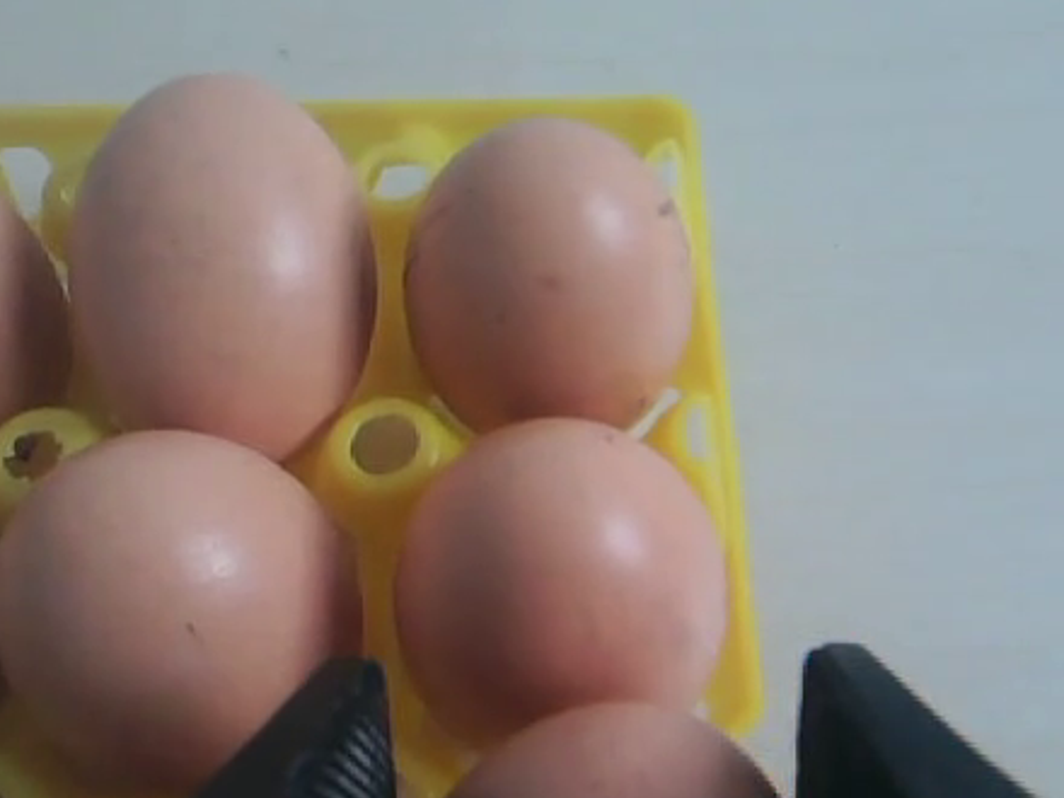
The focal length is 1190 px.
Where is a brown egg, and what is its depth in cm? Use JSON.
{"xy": [223, 264], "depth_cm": 15.4}
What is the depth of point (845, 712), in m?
0.098
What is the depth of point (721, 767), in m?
0.098
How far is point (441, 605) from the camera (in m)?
0.136
